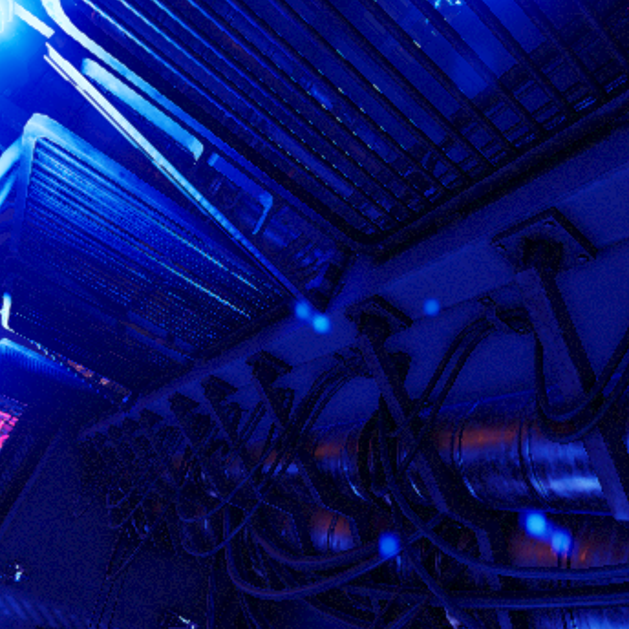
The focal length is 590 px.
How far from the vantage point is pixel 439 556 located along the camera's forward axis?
4.86 m

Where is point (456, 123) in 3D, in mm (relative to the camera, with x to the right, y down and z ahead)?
(1188, -1517, 4941)

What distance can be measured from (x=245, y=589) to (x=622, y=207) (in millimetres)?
6430

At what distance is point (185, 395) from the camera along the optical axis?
8.27m

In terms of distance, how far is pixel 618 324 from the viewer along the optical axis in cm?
322

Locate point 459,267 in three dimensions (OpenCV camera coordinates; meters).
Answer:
(0.84, -0.25, 3.33)

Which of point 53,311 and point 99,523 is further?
point 99,523

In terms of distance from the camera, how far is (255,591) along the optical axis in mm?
6842

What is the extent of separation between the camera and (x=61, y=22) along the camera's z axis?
3615 millimetres

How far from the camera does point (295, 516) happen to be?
706 centimetres

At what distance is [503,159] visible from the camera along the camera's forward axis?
9.95ft

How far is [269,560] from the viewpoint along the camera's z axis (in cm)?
800

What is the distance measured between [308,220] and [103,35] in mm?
1676

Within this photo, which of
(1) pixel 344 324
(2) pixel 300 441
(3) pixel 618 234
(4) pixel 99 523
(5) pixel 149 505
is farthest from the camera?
(4) pixel 99 523

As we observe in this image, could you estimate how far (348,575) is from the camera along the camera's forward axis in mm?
5384

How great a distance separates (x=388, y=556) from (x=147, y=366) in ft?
16.8

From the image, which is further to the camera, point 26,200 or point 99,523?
point 99,523

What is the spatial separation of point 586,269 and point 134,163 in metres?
7.15

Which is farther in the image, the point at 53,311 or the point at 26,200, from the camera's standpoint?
the point at 53,311

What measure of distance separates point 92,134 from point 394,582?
6.85 meters

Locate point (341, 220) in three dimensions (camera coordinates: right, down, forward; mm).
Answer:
(209, -597, 4081)

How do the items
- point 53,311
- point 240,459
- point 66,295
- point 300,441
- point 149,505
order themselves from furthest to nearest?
point 149,505 → point 53,311 → point 66,295 → point 240,459 → point 300,441

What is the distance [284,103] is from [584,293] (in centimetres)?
192
